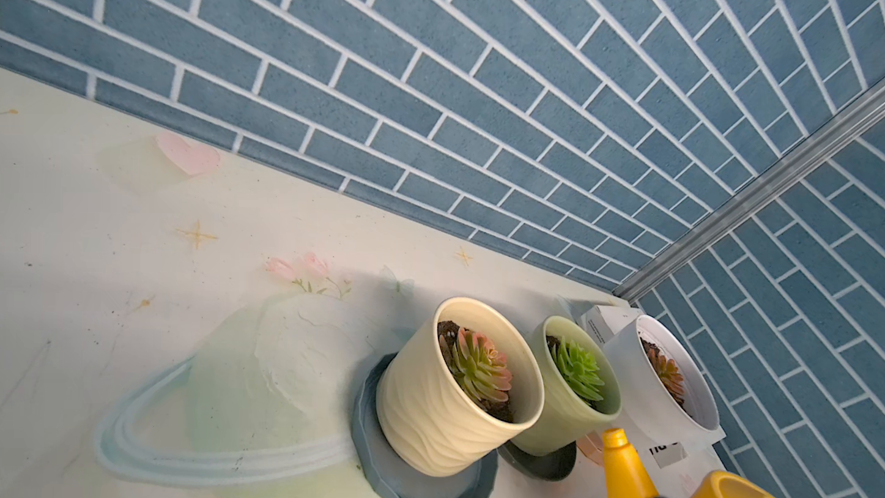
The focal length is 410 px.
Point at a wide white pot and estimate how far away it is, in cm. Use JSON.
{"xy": [440, 432], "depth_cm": 28.3}
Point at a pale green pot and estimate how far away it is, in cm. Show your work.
Position in the image: (566, 419)
Edge pixels: (563, 446), (581, 329)
Apparent size = √((581 − 563)² + (446 − 329)²) = 118 px
True size ≈ 11.2 cm
Distance = focal length × true size / apparent size = 410 × 11.2 / 118 = 38.9 cm
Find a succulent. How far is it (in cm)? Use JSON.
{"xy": [574, 360], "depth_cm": 39.8}
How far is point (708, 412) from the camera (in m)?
0.45
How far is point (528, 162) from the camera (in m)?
0.58
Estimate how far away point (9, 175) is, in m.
0.29
